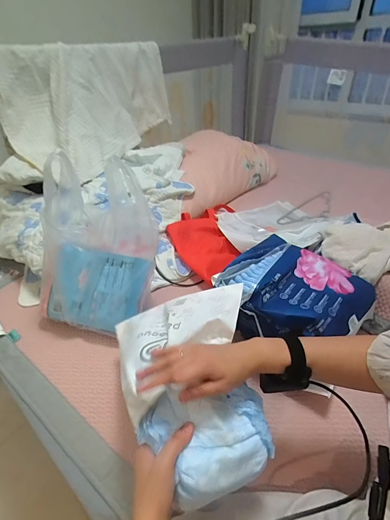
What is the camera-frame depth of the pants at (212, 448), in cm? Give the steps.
Opposite edges: (154, 454), (258, 393)
True size parallel to the image plane ~ 15.1 cm
Apparent size = sqrt((258 - 154)**2 + (454 - 393)**2) = 121 px
Focal length ~ 290 px
Depth = focal length * true size / apparent size = 290 * 15.1 / 121 = 36.2 cm
